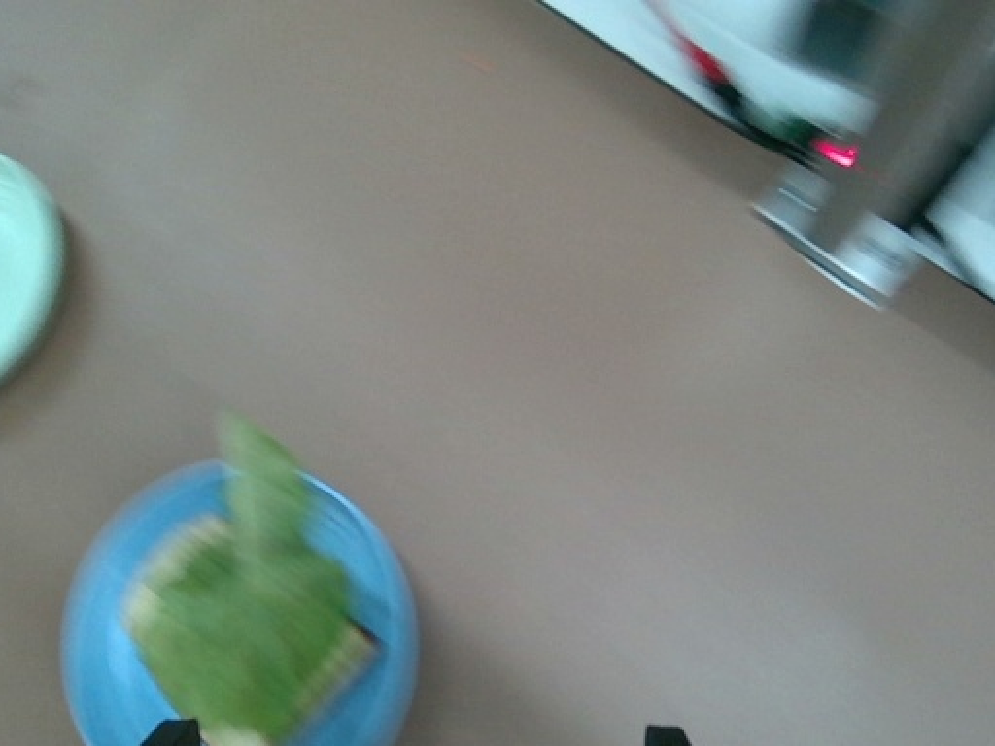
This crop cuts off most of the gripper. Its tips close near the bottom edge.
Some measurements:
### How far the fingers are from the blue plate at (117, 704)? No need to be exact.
0.33 m

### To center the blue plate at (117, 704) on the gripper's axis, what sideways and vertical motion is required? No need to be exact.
0.19 m to the left, 0.10 m down

